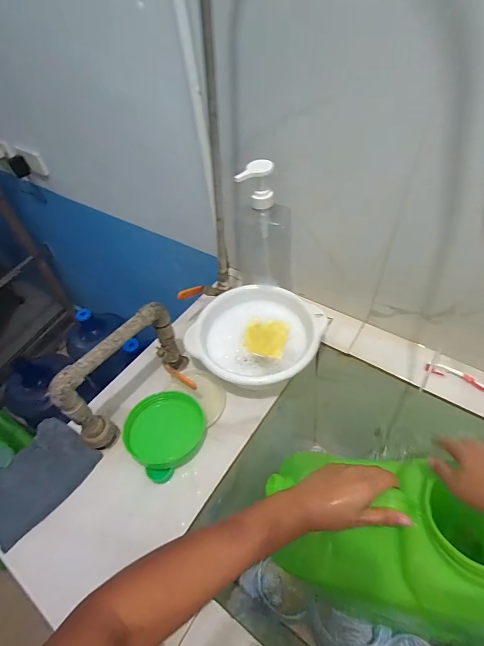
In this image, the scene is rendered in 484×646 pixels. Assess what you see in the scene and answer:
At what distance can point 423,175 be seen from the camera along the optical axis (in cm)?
44.3

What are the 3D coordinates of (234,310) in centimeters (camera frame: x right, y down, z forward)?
(-1.5, -2.3, 62.4)

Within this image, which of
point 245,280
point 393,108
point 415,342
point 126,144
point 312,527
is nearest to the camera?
point 312,527

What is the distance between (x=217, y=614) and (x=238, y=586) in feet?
1.373

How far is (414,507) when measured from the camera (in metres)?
0.403

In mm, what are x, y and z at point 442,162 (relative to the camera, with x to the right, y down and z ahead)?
(249, -200, 422)

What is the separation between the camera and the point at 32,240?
1.595 metres

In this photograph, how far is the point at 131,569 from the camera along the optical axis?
331 millimetres

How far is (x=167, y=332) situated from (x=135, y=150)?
2.375 ft

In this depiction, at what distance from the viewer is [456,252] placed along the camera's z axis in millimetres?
468

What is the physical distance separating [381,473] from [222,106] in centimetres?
56.3

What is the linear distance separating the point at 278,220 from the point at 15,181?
122.5 centimetres

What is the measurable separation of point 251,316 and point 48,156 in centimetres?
88.2

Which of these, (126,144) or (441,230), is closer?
(441,230)

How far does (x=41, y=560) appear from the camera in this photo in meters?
0.443

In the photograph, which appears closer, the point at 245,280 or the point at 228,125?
the point at 228,125

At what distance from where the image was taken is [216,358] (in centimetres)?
56.8

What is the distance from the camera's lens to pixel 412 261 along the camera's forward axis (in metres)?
0.516

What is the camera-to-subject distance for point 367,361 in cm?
60.5

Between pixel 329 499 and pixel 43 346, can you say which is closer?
pixel 329 499

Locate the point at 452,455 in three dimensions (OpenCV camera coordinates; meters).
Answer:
(0.228, 0.143, 0.367)

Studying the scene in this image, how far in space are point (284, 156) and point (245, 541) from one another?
1.765 feet

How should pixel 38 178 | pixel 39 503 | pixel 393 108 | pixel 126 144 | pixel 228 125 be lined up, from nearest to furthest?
pixel 393 108, pixel 39 503, pixel 228 125, pixel 126 144, pixel 38 178
